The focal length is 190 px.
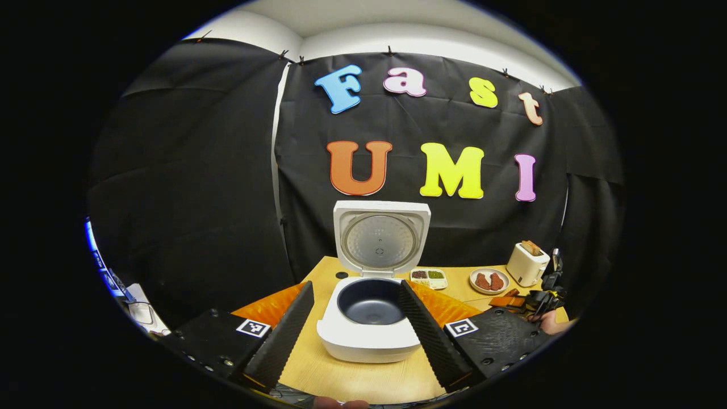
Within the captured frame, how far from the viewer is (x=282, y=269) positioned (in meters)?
0.906

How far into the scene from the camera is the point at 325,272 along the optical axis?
2.295 ft

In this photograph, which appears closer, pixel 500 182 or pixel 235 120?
pixel 235 120

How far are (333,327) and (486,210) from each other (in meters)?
0.849

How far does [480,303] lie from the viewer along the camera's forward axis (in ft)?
1.439

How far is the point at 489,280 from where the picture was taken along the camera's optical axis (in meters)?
0.546

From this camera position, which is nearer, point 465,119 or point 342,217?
point 342,217

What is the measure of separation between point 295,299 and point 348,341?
0.693 feet

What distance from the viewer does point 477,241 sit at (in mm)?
775

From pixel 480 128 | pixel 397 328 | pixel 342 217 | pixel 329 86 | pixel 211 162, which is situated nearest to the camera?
pixel 397 328

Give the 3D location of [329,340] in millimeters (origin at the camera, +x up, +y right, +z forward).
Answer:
(-249, -55, 216)

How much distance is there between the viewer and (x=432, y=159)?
30.02 inches

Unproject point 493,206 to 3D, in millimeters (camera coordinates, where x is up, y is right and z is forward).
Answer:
(3, 645, 727)

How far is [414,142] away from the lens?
760mm

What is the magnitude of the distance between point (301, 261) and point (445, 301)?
980 mm

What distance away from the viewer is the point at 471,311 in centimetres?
7.8

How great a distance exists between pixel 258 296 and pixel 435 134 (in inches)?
50.56

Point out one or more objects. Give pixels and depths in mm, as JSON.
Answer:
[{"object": "rice cooker", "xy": [369, 309], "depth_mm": 423}]
